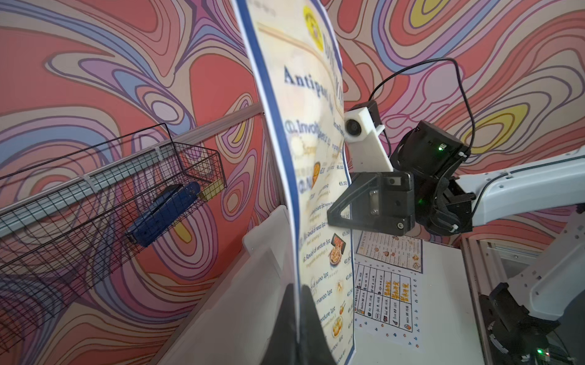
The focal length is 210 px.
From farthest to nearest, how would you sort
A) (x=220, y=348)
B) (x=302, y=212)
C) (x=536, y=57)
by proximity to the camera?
(x=536, y=57) → (x=220, y=348) → (x=302, y=212)

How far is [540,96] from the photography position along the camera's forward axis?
0.476m

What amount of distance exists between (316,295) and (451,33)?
64.4 centimetres

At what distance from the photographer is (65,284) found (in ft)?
1.328

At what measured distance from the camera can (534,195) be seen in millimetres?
289

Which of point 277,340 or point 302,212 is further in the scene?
point 302,212

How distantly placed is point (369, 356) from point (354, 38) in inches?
30.34

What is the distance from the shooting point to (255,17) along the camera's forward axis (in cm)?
6.7

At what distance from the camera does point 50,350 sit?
397 mm

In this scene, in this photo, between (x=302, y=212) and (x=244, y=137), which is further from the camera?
(x=244, y=137)

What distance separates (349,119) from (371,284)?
1.800 feet

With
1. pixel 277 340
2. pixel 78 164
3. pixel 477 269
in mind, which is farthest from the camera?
pixel 477 269

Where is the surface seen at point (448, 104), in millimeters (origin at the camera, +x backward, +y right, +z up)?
(-559, 429, 201)

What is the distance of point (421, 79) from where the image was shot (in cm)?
55.9

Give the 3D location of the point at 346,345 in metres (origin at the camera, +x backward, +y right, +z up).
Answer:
(-0.228, 0.059, -0.167)

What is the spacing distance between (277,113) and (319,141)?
0.123 feet

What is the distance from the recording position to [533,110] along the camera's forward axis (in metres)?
0.492

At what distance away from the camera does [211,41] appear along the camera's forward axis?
23.86 inches

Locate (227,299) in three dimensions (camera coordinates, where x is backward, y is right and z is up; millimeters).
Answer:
(-331, -102, -174)

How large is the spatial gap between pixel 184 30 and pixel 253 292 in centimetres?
61.6

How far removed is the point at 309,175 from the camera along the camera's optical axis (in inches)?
3.71

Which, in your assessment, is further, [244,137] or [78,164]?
[244,137]

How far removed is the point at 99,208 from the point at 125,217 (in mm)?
55
